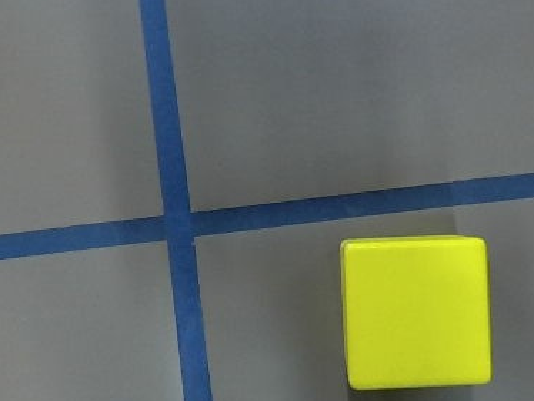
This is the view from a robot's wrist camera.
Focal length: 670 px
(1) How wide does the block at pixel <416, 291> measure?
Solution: Maybe 5.0 cm.
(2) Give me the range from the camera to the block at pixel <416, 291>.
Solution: That's 22.9 cm.
